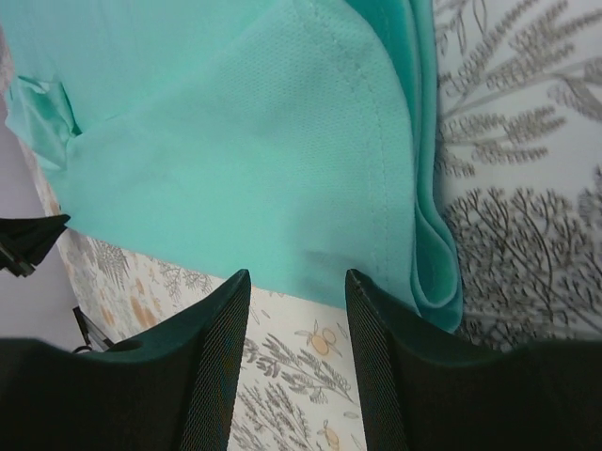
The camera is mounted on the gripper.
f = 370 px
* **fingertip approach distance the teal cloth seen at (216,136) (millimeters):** 75
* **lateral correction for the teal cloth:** left
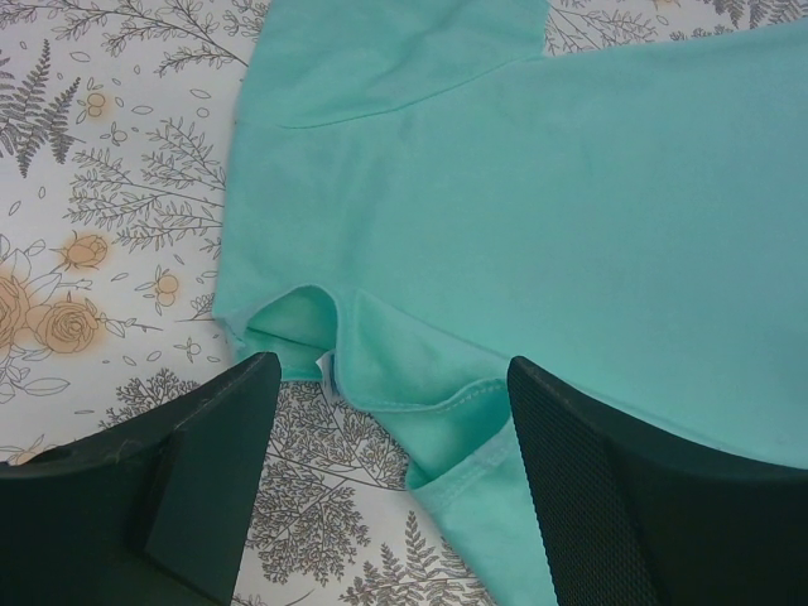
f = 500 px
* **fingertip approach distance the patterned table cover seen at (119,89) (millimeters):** 180
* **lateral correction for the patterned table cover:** left
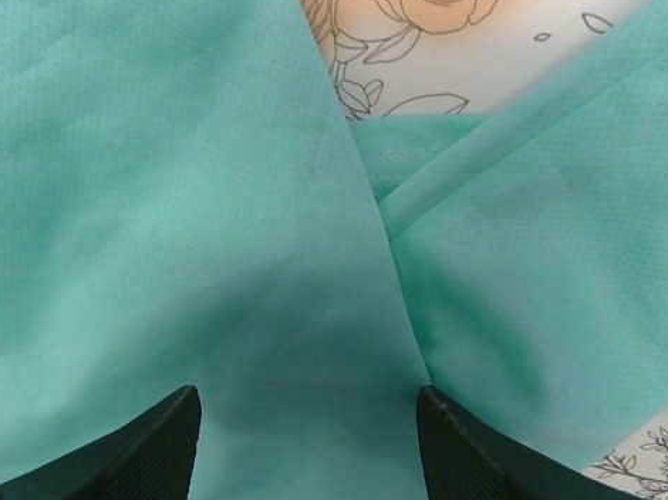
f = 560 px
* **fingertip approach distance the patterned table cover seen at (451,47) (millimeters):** 48
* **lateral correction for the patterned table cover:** right
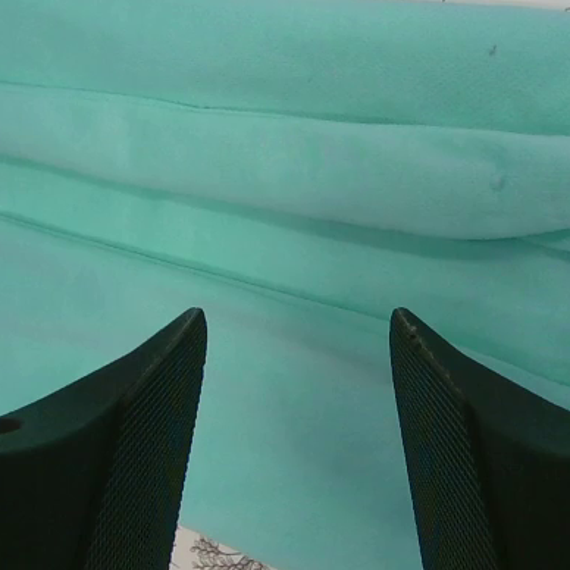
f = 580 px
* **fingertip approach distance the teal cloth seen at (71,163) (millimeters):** 102
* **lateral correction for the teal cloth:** left
